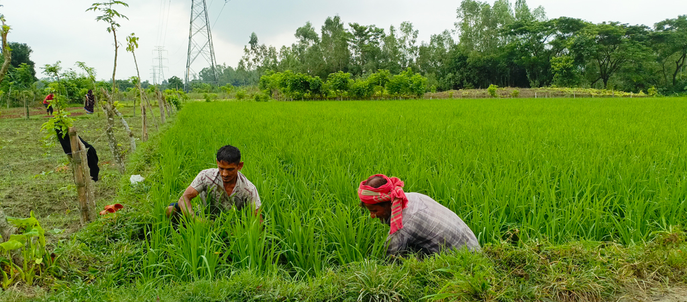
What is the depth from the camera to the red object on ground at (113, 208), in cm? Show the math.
Edges: (100, 211), (123, 207)
Real size across the view ≈ 19.6 cm
Size in the image = √((123 − 100)² + (211 − 207)²) = 23 px
Focal length ≈ 360 px
Depth = focal length × real size / size in the image = 360 × 19.6 / 23 = 306.8 cm
